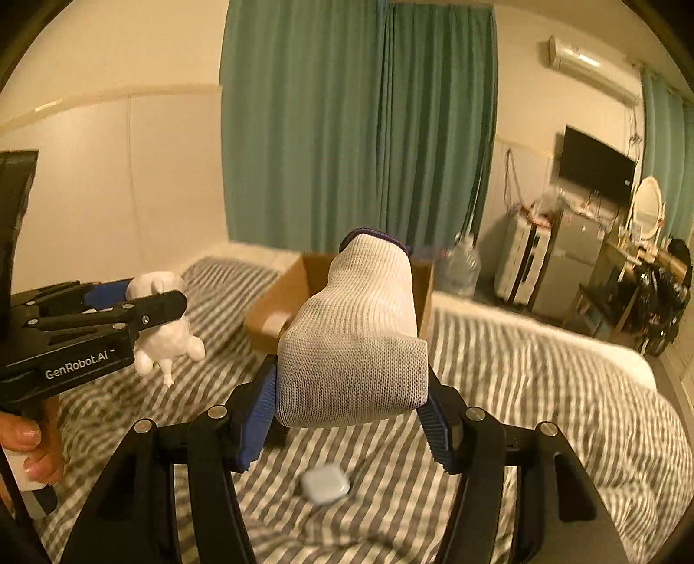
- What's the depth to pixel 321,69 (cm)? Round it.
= 105
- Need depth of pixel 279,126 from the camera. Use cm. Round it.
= 99
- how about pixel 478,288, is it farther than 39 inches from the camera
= Yes
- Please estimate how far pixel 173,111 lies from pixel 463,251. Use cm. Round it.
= 159
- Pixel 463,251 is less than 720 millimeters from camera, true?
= No
